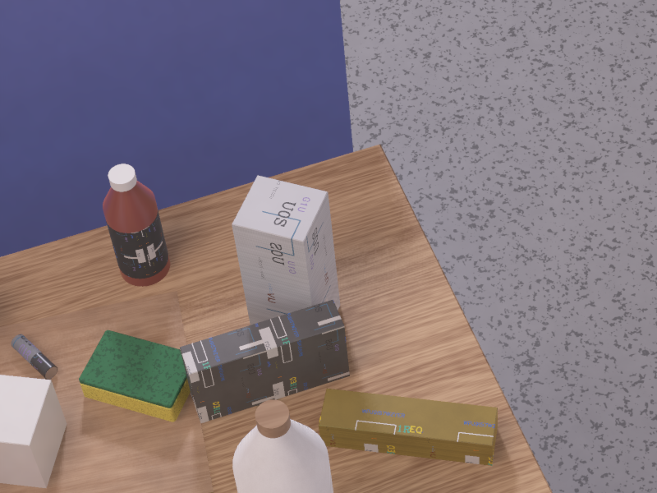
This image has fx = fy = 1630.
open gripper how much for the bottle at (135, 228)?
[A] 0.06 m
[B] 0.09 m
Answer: A
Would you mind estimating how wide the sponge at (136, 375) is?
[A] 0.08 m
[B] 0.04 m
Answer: A
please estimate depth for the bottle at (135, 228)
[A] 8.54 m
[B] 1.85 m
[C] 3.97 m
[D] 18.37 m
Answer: B
